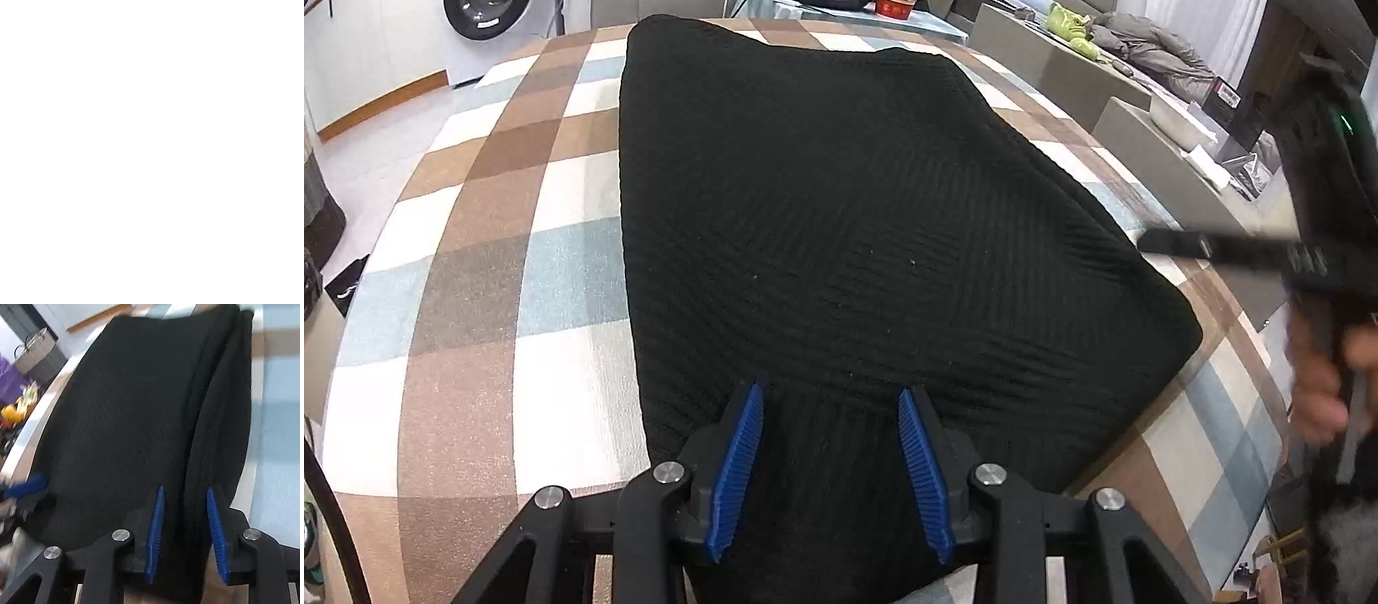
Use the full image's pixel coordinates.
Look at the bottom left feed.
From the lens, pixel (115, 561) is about seven centimetres away.
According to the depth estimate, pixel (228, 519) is nine centimetres from the camera.
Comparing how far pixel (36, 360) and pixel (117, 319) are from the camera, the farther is pixel (36, 360).
